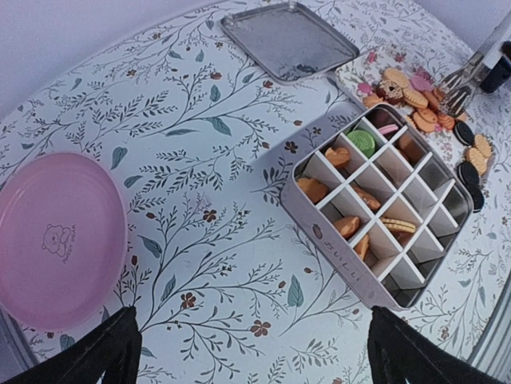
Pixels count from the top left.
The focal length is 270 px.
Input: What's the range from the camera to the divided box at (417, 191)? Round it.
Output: approx. 28 cm
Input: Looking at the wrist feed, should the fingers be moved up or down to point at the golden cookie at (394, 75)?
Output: up
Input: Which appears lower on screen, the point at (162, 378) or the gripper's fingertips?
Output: the point at (162, 378)
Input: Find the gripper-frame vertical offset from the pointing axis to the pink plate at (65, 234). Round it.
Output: down by 7 cm
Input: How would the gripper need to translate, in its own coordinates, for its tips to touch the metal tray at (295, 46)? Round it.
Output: right by 7 cm, up by 12 cm and forward by 40 cm
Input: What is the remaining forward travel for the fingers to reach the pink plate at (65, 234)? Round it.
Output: approx. 14 cm
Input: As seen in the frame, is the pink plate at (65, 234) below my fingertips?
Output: no
